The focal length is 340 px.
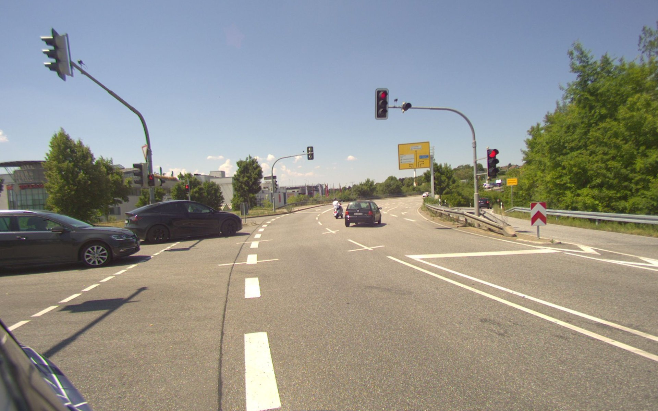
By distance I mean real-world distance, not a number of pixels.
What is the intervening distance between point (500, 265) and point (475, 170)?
31.1 ft

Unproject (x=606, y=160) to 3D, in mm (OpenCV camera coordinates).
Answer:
(14082, -2109, 17018)

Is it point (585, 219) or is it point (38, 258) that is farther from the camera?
point (585, 219)

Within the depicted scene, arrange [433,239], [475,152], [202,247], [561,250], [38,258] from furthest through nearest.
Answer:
[475,152]
[433,239]
[202,247]
[561,250]
[38,258]

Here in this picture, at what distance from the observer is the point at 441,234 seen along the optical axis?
15.3m

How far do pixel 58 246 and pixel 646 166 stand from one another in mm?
22025

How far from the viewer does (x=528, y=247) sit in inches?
420

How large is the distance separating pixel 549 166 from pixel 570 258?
54.8ft

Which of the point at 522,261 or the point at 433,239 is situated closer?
the point at 522,261

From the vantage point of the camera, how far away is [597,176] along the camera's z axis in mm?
18430

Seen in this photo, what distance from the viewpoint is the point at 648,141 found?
15.8 m

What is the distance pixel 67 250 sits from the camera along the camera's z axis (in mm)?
8169

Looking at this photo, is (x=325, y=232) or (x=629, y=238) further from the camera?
(x=325, y=232)

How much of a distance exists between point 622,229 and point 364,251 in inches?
496

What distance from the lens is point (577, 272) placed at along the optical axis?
6932mm

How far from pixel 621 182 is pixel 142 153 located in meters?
23.4

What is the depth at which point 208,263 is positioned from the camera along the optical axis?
356 inches

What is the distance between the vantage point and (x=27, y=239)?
7.95m

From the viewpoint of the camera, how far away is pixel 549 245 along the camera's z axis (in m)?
10.9

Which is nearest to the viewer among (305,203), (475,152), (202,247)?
(202,247)

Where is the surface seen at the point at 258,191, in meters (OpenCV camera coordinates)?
(-9.52, -1.82, 50.06)

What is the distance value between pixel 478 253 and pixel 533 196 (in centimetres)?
2503

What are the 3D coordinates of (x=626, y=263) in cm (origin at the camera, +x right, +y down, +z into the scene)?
(685, 131, 775)
